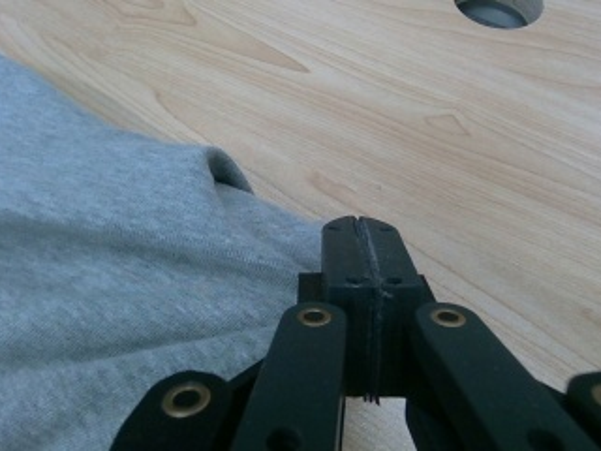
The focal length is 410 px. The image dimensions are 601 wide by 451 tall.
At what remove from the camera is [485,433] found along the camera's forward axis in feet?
0.154

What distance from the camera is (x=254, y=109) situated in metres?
0.195

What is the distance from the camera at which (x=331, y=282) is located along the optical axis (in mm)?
80

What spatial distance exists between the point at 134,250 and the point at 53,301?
0.026 metres

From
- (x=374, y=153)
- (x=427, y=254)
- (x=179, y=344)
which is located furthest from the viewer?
(x=374, y=153)

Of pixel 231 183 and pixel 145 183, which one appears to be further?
pixel 231 183

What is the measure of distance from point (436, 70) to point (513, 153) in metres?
0.058

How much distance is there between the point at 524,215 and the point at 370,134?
7.4 centimetres

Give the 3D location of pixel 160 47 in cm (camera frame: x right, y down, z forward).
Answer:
(-7.3, -9.3, 21.7)

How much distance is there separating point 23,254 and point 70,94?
10.4 centimetres

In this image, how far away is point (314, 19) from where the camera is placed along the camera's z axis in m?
0.222

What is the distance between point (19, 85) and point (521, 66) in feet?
0.768

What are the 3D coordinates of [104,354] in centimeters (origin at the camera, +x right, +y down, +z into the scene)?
(-5.3, 3.5, 11.3)

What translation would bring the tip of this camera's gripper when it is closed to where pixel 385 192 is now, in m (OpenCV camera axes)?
(0.022, -0.020, 0.060)

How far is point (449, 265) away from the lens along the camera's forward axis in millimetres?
155

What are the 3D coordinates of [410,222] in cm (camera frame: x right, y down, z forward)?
(4.5, -0.1, 16.4)

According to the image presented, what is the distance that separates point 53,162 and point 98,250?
0.050 meters

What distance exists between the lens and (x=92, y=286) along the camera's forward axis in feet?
0.409

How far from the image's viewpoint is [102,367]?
0.349 feet

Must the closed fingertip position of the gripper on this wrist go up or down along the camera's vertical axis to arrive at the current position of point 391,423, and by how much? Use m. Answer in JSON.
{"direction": "down", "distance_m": 0.059}

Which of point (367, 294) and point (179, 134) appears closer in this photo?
point (367, 294)

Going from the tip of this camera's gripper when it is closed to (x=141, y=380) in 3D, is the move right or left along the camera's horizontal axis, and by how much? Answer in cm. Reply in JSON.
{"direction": "left", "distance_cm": 5.4}

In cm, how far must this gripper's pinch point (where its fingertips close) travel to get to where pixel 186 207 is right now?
5.6

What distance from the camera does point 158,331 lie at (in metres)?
0.115

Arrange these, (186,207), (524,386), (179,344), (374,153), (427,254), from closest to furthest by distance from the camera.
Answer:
(524,386) < (179,344) < (186,207) < (427,254) < (374,153)

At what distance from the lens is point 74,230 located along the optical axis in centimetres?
13.5

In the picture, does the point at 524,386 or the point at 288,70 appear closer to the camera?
the point at 524,386
